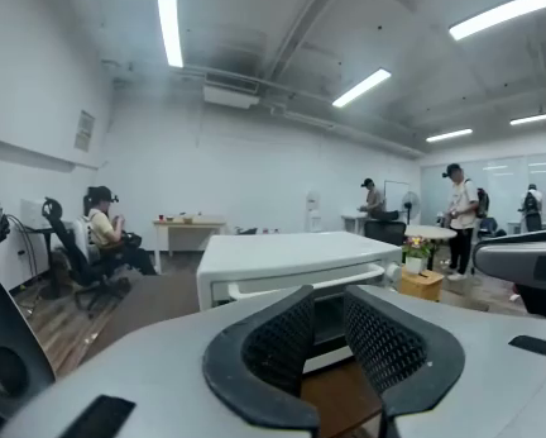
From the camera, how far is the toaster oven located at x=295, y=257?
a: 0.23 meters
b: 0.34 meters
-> b
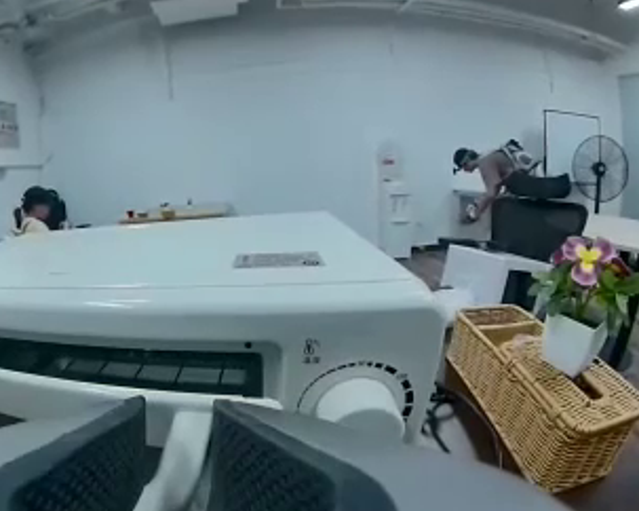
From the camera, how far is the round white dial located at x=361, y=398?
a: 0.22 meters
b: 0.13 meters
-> b
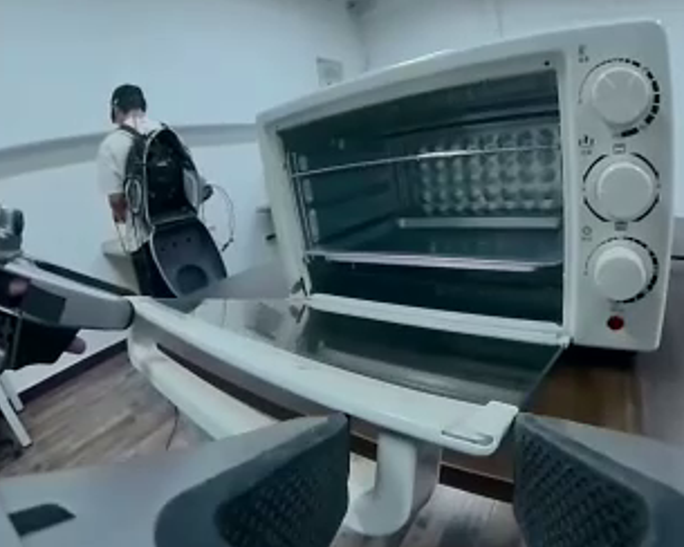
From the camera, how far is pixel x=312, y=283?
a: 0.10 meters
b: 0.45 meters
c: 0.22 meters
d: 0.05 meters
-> b
